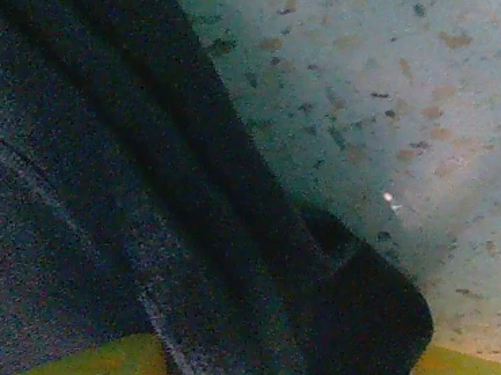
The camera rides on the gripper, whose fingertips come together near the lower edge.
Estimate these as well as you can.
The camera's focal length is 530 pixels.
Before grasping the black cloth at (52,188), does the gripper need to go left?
Yes.
